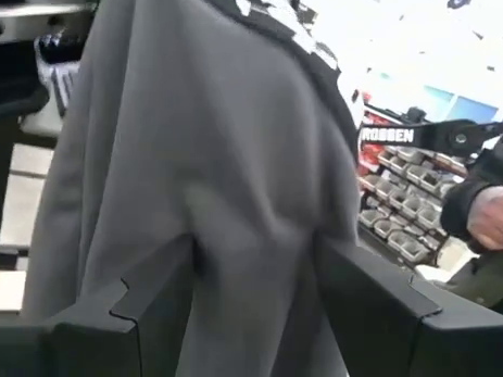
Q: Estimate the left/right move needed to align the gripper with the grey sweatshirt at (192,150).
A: Left: 2.0cm
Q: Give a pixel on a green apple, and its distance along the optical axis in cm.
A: Green apple not visible
